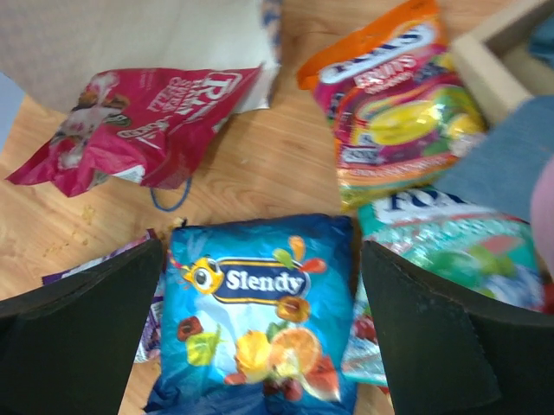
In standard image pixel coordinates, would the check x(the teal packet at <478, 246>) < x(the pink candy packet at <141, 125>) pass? No
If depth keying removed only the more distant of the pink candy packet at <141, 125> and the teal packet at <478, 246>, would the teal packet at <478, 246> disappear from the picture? No
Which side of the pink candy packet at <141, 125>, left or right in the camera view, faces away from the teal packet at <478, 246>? Left
